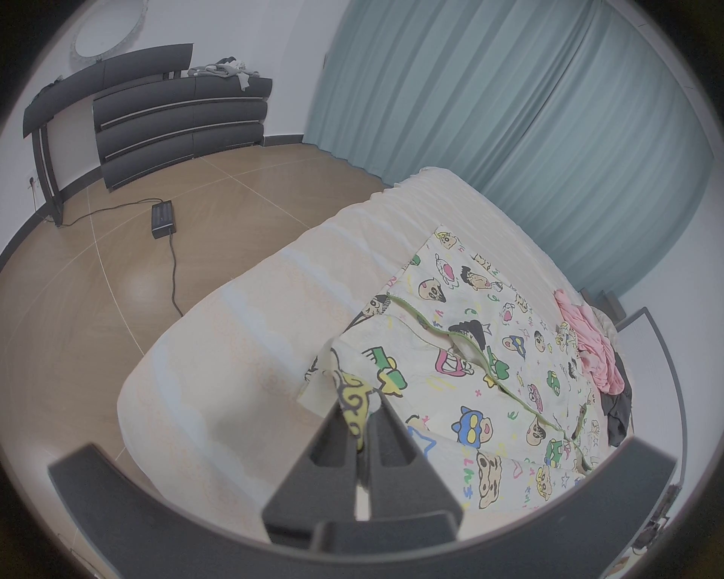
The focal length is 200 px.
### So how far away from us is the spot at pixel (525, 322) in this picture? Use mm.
Its depth is about 290 millimeters.

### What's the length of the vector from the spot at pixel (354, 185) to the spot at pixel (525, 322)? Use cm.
141.7 centimeters

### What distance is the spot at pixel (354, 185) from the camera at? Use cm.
137.1 centimeters or so.

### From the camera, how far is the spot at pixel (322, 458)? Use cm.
It's roughly 5.0 centimeters from the lens.

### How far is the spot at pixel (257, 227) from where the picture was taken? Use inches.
Looks like 30.5 inches.

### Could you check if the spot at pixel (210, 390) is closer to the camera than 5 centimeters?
no

